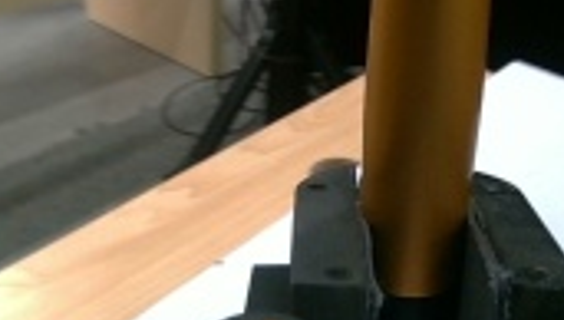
[request] How far away does the makeup brush near (427, 77) sit from the point where this was shot?
A: 8.6 cm
B: 1.4 cm
C: 4.7 cm
D: 2.6 cm
[reply] A
[request] Measure pixel (427, 133) to the makeup brush near (427, 77), straight line. Give it in centimetres.
[reply] 0.7 cm
[request] Is pixel (44, 70) less than 100 cm away from where the picture was taken?
A: Yes
B: No
[reply] B
[request] what is distance of pixel (506, 127) to the camera
A: 115.2 cm
B: 56.0 cm
C: 80.3 cm
D: 39.1 cm
[reply] B
